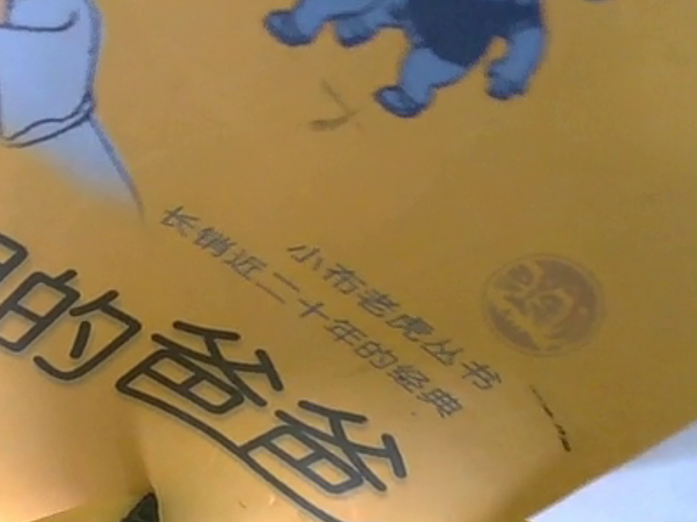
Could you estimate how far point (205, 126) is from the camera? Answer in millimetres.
Close to 62 mm.
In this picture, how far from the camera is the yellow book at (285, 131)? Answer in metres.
About 0.061 m from the camera.
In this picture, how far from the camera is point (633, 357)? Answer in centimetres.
6.7 cm from the camera.
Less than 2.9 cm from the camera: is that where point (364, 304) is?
Nope.
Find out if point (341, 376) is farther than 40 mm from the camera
Yep.
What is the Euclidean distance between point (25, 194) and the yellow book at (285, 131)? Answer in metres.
Approximately 0.028 m.
